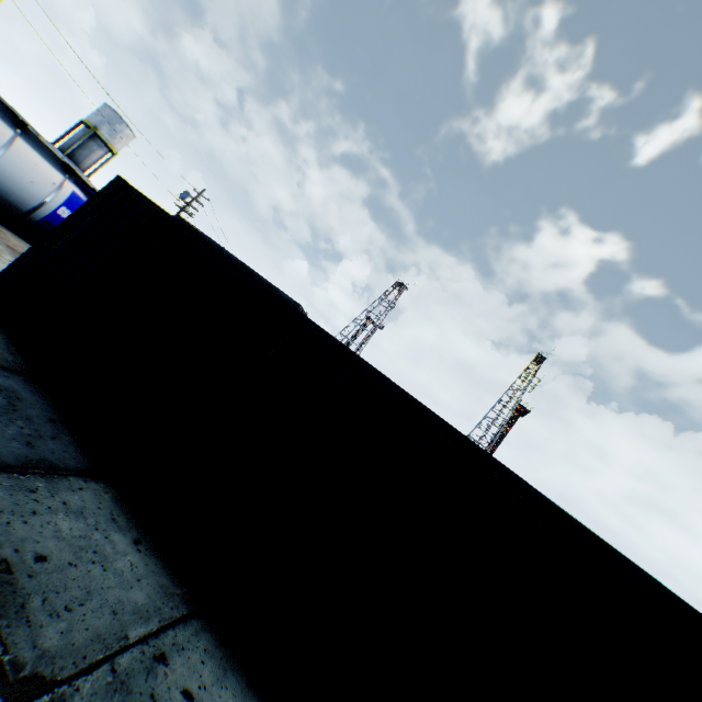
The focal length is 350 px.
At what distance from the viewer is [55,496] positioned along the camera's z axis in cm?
329

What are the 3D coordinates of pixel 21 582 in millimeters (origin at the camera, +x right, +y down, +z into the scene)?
(-2260, 1590, 2406)

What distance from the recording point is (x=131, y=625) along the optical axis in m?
2.75

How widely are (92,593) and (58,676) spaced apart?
676 millimetres

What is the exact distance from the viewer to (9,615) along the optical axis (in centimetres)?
219

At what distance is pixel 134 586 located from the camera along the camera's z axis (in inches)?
122

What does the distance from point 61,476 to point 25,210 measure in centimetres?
1261

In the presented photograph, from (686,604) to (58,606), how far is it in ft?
16.1

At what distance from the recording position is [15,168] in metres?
10.8

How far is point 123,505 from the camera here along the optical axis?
12.9 ft

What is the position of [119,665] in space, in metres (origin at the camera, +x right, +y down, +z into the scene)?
(-1.60, 2.17, 2.42)

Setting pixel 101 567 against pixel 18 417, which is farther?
pixel 18 417

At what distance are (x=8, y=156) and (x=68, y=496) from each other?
41.3ft

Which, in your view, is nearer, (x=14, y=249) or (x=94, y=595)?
(x=94, y=595)

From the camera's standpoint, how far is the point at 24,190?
1119cm

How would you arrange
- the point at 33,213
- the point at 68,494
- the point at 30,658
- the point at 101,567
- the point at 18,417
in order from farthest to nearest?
1. the point at 33,213
2. the point at 18,417
3. the point at 68,494
4. the point at 101,567
5. the point at 30,658

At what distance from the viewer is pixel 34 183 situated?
11281mm

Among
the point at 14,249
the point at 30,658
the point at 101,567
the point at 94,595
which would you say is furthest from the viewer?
the point at 14,249

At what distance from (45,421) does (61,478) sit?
40.6 inches

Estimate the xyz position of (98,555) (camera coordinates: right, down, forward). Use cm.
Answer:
(-222, 180, 308)

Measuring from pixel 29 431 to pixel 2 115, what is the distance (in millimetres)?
11955

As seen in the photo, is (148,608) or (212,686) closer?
(212,686)

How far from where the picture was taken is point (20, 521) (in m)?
2.80
